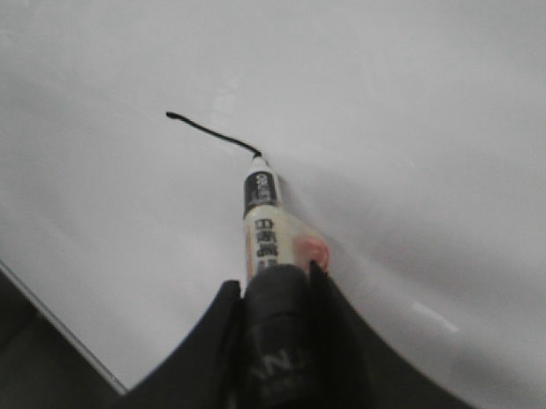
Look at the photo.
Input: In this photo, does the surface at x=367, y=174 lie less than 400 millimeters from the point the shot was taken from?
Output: Yes
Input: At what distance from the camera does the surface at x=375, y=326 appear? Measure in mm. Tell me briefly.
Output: It's 197 millimeters away.
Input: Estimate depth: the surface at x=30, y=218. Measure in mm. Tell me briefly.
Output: I'd estimate 333 millimeters.
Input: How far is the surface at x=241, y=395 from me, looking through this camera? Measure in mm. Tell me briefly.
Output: Estimated at 67 millimeters.
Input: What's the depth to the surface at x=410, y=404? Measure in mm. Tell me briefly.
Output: The surface at x=410, y=404 sits about 63 millimeters away.
